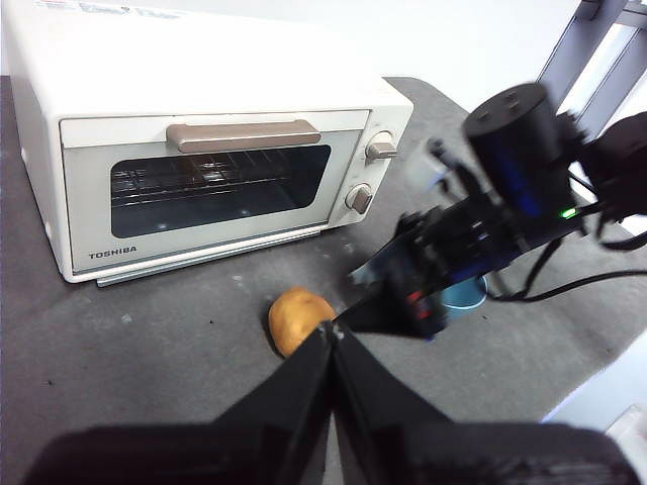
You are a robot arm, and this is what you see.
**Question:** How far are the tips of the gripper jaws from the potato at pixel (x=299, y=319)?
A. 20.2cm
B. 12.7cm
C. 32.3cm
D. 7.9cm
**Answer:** C.

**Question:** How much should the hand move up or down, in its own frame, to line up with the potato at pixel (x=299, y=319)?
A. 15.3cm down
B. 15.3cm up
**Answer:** A.

